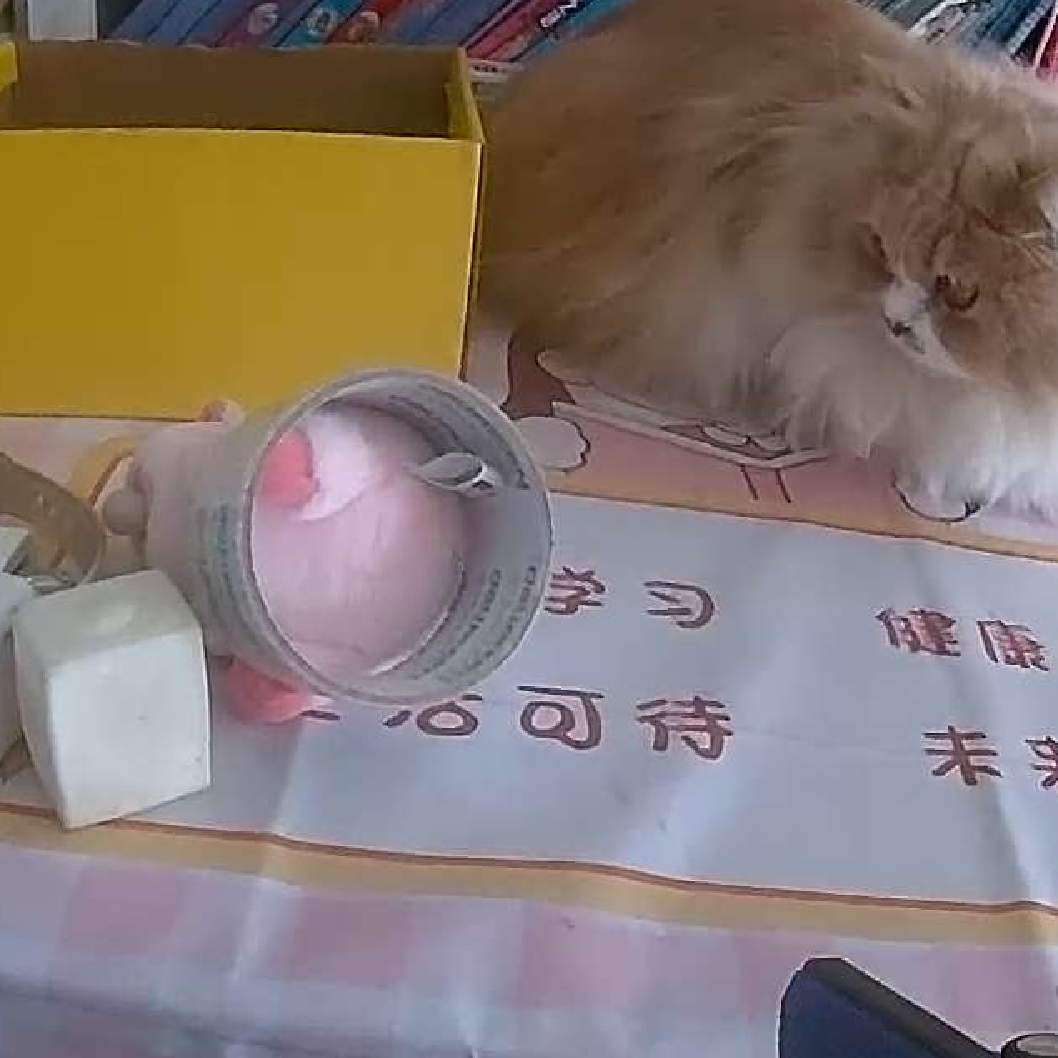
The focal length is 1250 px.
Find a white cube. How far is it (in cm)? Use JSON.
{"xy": [114, 682], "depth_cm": 28.2}
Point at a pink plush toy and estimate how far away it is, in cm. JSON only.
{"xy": [354, 547], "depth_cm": 31.5}
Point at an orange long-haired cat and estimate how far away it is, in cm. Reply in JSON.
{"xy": [770, 207], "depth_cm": 45.0}
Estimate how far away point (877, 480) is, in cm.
46.9
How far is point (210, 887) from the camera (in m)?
0.290
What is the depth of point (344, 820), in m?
0.310
